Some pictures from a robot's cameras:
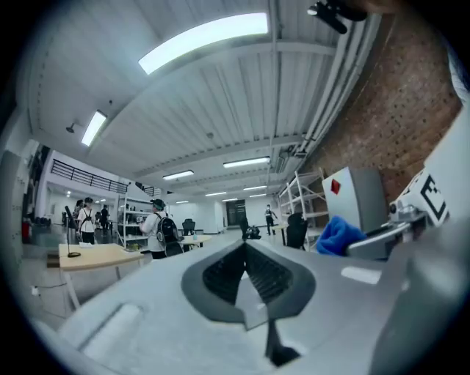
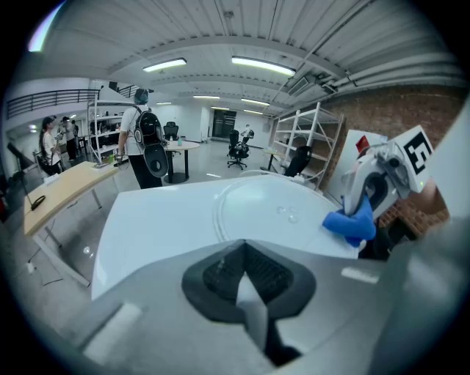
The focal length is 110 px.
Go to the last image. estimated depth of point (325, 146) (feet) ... 6.4
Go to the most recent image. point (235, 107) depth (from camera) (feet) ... 14.5
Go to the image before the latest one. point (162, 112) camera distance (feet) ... 4.5
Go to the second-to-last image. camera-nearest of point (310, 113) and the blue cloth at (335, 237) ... blue cloth at (335, 237)
